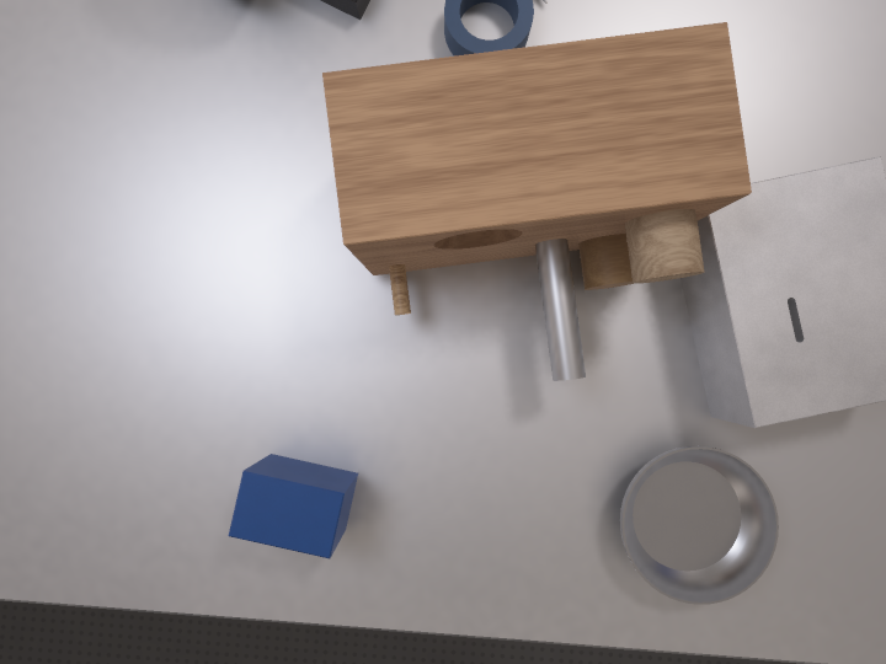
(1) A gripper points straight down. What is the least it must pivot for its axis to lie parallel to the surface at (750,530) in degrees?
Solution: 47
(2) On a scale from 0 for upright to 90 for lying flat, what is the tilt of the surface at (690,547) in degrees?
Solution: 90
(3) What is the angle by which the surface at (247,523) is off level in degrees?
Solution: 0
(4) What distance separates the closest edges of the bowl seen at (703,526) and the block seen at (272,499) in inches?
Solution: 5.6
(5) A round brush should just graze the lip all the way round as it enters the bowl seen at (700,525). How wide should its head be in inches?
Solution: 3.1
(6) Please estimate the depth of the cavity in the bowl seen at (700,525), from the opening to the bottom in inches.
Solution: 0.7
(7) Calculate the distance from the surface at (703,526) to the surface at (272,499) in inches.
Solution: 9.1
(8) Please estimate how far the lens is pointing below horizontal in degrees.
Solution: 88
